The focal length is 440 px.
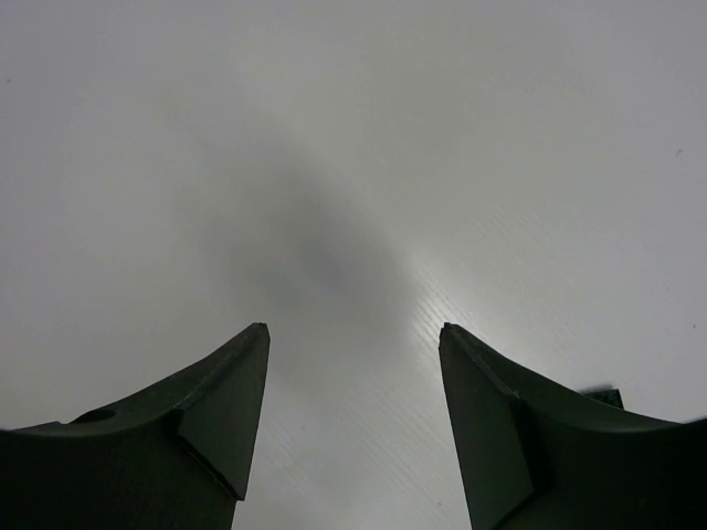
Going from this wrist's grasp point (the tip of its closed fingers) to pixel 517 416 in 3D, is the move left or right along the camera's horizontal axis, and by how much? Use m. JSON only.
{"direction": "right", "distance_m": 0.031}

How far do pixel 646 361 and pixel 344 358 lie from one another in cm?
22.6

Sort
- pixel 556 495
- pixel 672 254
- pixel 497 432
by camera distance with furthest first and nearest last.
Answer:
1. pixel 672 254
2. pixel 497 432
3. pixel 556 495

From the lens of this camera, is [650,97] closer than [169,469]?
No

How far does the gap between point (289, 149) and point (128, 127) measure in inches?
5.14

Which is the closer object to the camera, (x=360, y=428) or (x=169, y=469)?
(x=169, y=469)

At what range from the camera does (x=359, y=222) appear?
332mm

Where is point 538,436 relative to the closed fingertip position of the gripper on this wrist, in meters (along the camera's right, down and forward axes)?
(0.032, 0.006, -0.078)

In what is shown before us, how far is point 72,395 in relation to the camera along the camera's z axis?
33.9cm

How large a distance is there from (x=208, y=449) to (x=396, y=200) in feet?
0.87

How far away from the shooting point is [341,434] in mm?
330

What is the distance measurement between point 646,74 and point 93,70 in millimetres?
430

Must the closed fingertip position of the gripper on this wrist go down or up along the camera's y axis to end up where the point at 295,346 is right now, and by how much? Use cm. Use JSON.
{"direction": "down", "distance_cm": 3.6}

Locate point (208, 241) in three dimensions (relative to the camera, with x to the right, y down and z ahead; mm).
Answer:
(-119, -23, 336)

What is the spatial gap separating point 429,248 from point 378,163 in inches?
2.98

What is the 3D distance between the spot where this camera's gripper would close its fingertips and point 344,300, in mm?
183

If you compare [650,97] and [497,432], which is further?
[650,97]

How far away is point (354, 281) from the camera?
1.087 ft

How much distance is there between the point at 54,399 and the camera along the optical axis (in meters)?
0.34

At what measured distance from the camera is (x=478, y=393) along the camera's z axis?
10.4 centimetres

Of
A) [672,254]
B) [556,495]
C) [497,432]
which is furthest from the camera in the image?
[672,254]

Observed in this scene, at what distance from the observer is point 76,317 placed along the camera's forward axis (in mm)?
340

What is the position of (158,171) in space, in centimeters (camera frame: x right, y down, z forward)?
(-15.9, -7.8, 33.9)

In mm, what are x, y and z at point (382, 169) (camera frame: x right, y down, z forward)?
(16, -77, 332)

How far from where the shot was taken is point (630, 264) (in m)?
0.32

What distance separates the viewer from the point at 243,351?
115mm

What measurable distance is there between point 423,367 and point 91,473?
29.2cm
